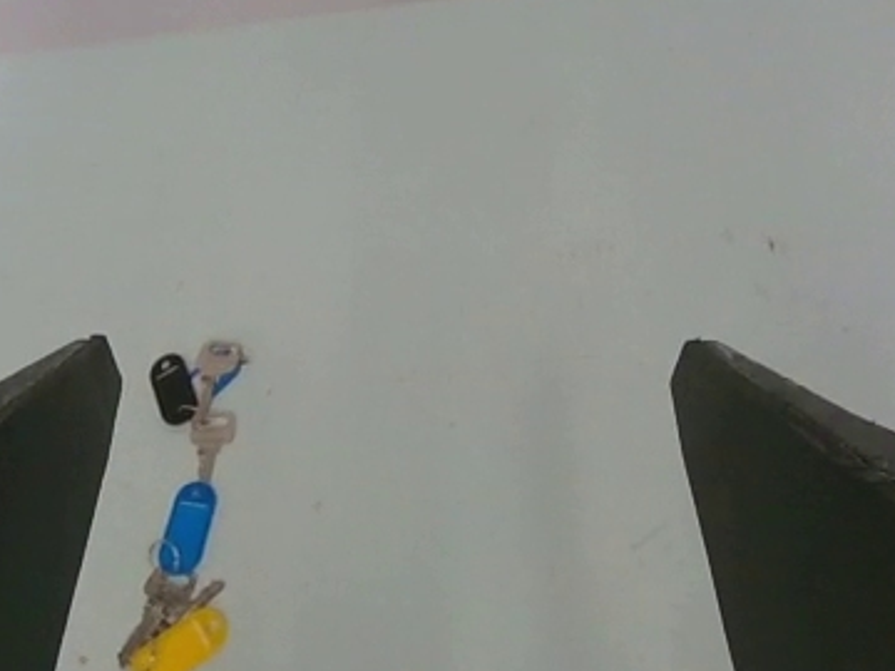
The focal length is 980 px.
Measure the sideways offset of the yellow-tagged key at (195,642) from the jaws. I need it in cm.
left by 9.5 centimetres
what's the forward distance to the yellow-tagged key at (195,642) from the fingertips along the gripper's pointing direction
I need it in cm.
6.3 centimetres
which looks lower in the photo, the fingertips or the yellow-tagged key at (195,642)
the yellow-tagged key at (195,642)
